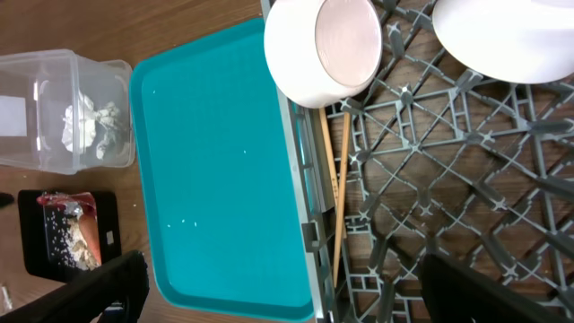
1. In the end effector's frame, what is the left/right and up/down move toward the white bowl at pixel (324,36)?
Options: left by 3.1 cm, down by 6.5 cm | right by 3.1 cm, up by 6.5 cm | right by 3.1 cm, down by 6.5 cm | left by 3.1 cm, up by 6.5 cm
right by 3.1 cm, up by 6.5 cm
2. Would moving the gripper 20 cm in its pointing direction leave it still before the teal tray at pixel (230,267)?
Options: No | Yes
Yes
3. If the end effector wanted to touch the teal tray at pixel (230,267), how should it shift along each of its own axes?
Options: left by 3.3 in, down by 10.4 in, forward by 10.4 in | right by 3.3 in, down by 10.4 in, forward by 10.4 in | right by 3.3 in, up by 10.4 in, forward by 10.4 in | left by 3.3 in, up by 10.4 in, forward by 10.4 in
left by 3.3 in, down by 10.4 in, forward by 10.4 in
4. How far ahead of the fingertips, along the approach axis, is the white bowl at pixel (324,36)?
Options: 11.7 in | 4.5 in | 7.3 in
7.3 in
